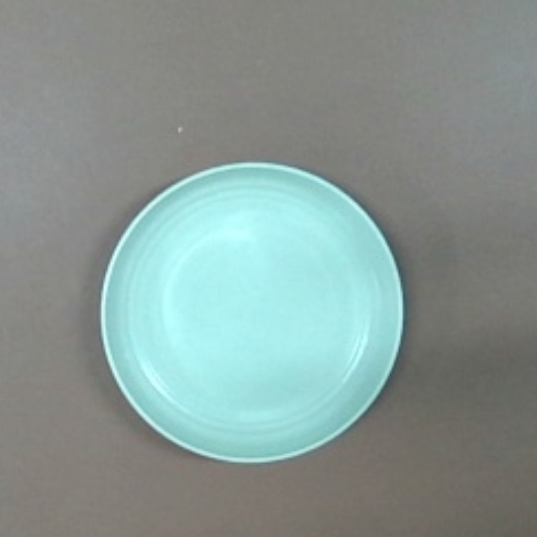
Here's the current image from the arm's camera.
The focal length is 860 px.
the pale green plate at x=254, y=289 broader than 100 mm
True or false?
True.

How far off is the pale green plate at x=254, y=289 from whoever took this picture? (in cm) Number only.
53.2

